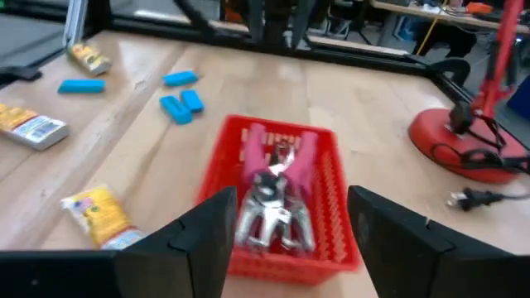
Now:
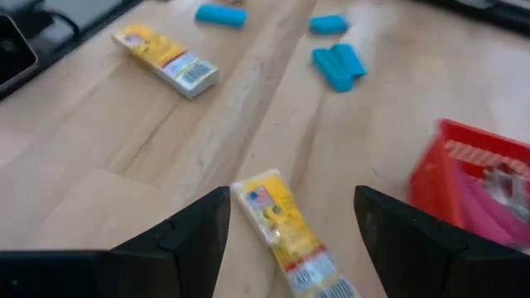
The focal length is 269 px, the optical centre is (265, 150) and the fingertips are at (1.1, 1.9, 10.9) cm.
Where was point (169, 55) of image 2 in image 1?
[19, 120]
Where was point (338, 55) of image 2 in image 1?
[183, 99]
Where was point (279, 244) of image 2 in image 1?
[91, 231]
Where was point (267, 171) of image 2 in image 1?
[97, 186]
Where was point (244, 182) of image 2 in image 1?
[73, 197]
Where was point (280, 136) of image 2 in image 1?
[122, 163]
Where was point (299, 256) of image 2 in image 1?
[108, 236]
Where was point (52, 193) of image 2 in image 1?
out of view
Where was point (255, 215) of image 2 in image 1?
[77, 216]
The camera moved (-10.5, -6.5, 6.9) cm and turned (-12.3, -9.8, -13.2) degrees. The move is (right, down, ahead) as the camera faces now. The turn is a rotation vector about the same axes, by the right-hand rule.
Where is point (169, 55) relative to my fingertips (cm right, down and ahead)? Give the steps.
In image 1: (19, 120)
Lens distortion: small
With the camera's turn undone = (19, 120) rotated by (12.3, 9.8, 13.2) degrees = (98, 19)
Disparity in x = 98 - 169 = -71 px
Pixels from centre = 98 - 265 = -167 px
Depth = (focal length · move right - pixels from centre · move ahead) / disparity = (269 · (-10.5) - (-167) · 6.9) / (-71) = (-2824.5 - (-1152.3)) / (-71) = -1672.2 / (-71) = 23.6 cm
Right of the camera = (x - centre x) · depth / focal length = (169 - 265) · 23.6 / 269 = -8.4 cm
Down from the camera = (y - centre y) · depth / focal length = (55 - 150) · 23.6 / 269 = -8.3 cm
From the fingertips = (right, down, depth) - fingertips = (-8.4, -8.3, 23.6) - (1.1, 1.9, 10.9) = (-9.5, -10.2, 12.7) cm
Between the fingers? no
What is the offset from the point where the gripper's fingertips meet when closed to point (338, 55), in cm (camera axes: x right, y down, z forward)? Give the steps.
In image 1: (183, 99)
Lens distortion: small
With the camera's turn undone = (183, 99) rotated by (12.3, 9.8, 13.2) degrees = (248, 26)
Disparity in x = 248 - 338 = -90 px
Pixels from centre = 248 - 265 = -17 px
Depth = (focal length · move right - pixels from centre · move ahead) / disparity = (269 · (-10.5) - (-17) · 6.9) / (-90) = (-2824.5 - (-117.3)) / (-90) = -2707.2 / (-90) = 30.1 cm
Right of the camera = (x - centre x) · depth / focal length = (338 - 265) · 30.1 / 269 = 8.2 cm
Down from the camera = (y - centre y) · depth / focal length = (55 - 150) · 30.1 / 269 = -10.6 cm
From the fingertips = (right, down, depth) - fingertips = (8.2, -10.6, 30.1) - (1.1, 1.9, 10.9) = (7.1, -12.5, 19.2) cm
Between the fingers? no
